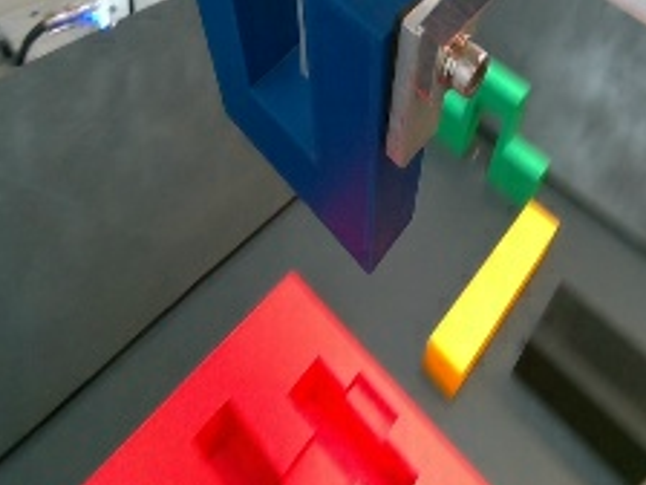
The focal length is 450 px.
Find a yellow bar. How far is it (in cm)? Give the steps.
Pixel: (465, 333)
Edges: (433, 379), (543, 210)
Size in the image = √((543 - 433)² + (379 - 210)²) = 202 px
True size ≈ 20.5 cm
Depth = focal length × true size / size in the image = 450 × 20.5 / 202 = 45.7 cm
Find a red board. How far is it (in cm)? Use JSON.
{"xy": [289, 434], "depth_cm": 33.7}
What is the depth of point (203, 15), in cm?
19.3
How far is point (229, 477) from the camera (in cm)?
35.7
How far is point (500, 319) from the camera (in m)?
0.446
